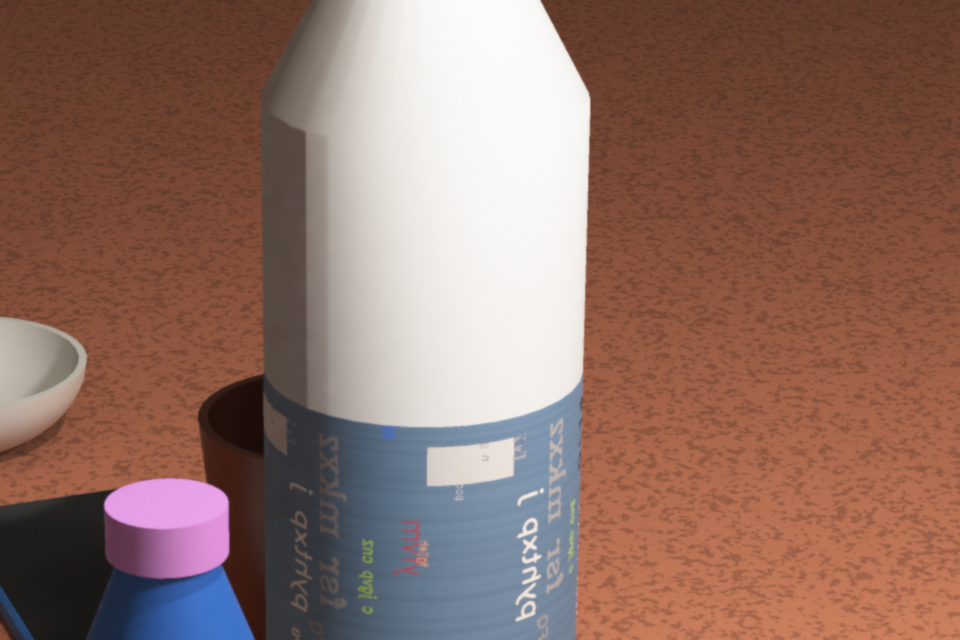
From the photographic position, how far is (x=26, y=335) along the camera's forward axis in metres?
1.251

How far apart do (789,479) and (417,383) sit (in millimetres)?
391

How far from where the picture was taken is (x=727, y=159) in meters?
1.564

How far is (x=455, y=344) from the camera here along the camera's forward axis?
0.826 metres

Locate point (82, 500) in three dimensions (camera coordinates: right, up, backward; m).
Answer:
(-0.144, -0.065, -1.146)

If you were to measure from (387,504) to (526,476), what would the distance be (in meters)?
0.038

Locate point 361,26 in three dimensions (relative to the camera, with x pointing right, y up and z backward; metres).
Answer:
(-0.030, 0.075, -0.814)

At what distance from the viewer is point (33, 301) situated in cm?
136.2

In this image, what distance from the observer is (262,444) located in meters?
0.996

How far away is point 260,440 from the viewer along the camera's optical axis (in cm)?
99.5

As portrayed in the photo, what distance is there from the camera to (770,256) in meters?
1.430

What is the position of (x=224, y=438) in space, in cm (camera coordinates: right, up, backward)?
(-7.9, -3.7, -98.1)

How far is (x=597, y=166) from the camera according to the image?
155.0 centimetres

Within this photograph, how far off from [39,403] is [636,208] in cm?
40.0

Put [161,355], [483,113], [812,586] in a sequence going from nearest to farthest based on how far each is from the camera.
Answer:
1. [483,113]
2. [812,586]
3. [161,355]

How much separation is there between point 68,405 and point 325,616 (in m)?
0.362

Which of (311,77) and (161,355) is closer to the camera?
(311,77)

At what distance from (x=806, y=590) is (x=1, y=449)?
1.014 ft

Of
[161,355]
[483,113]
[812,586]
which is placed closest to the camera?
[483,113]

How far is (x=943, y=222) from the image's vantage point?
147.8cm

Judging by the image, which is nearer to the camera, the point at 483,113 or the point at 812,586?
the point at 483,113

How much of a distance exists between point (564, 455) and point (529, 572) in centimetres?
3.3
